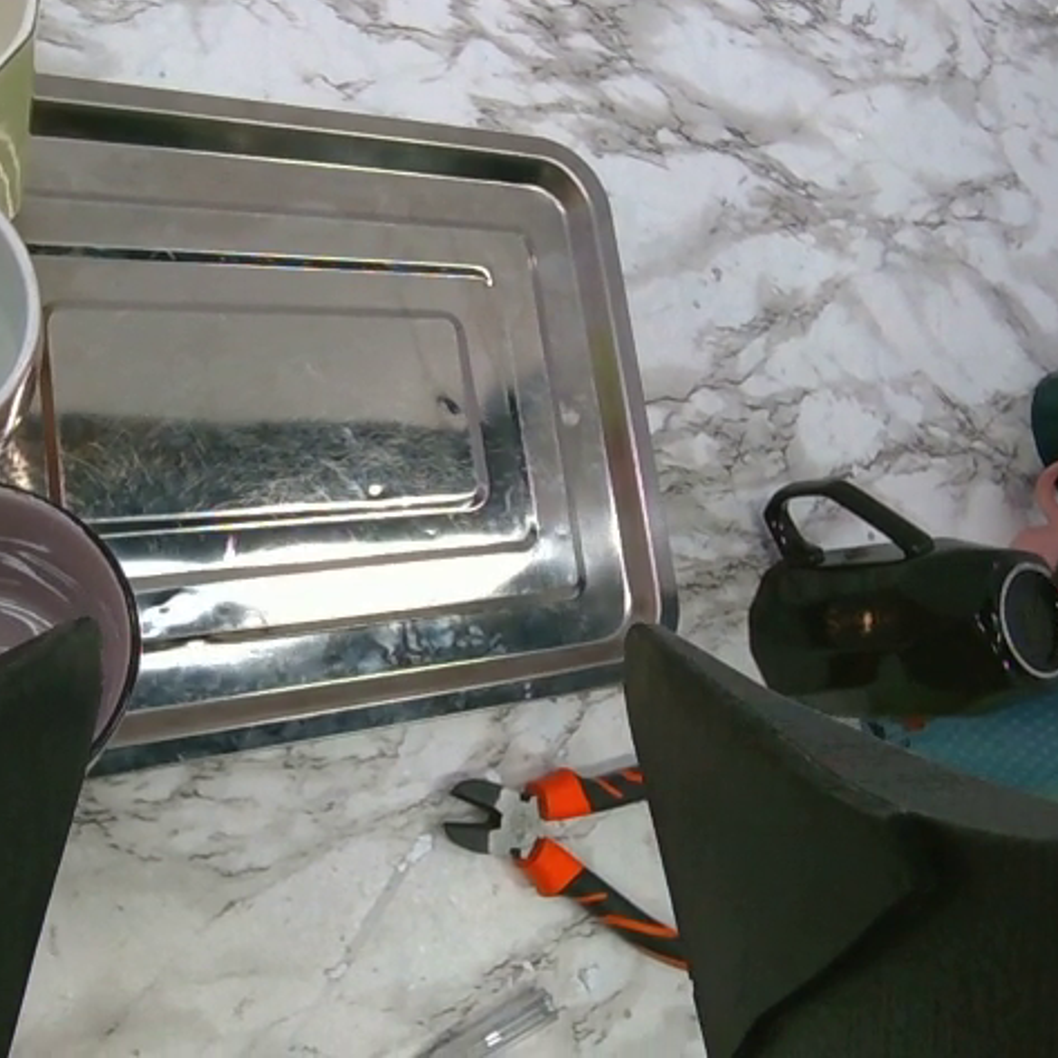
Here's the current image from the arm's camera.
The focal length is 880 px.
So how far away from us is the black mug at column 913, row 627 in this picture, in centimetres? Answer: 36.3 centimetres
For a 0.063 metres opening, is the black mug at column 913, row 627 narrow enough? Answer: No
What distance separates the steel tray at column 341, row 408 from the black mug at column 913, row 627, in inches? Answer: 10.1 inches
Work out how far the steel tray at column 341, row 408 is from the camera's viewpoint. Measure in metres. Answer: 0.363 metres
